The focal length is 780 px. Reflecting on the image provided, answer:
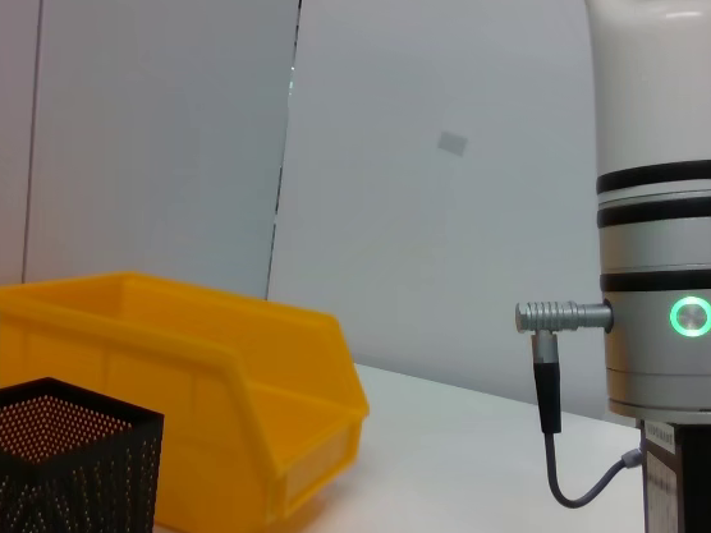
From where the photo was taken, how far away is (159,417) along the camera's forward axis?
33.6 centimetres

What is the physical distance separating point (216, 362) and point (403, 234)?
0.500 meters

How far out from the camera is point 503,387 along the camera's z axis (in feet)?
2.888

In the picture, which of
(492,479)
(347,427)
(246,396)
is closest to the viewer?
(246,396)

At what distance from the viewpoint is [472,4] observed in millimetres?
849

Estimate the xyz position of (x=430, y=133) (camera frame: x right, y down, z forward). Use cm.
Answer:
(8.3, -14.9, 87.7)

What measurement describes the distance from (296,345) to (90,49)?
275 millimetres

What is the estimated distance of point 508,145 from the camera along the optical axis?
85.4 cm

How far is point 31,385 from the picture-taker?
1.174 feet

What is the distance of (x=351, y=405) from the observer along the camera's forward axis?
1.774 ft

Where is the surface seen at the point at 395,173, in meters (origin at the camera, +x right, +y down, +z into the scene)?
(0.046, -0.107, 0.893)

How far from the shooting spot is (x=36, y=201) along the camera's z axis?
562 millimetres

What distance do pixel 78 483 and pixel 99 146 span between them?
0.379m

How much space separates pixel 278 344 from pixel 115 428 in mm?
213

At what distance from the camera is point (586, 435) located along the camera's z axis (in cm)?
75.5

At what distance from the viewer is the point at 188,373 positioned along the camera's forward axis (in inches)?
17.13

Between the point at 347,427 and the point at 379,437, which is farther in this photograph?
the point at 379,437

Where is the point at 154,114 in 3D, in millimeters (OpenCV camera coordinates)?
(-175, -133, 676)

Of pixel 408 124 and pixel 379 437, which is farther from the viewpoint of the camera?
pixel 408 124

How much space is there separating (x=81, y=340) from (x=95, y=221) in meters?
0.187

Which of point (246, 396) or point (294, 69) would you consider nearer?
point (246, 396)

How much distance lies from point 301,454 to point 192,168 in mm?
382

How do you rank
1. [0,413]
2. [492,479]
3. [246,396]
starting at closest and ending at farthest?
1. [0,413]
2. [246,396]
3. [492,479]
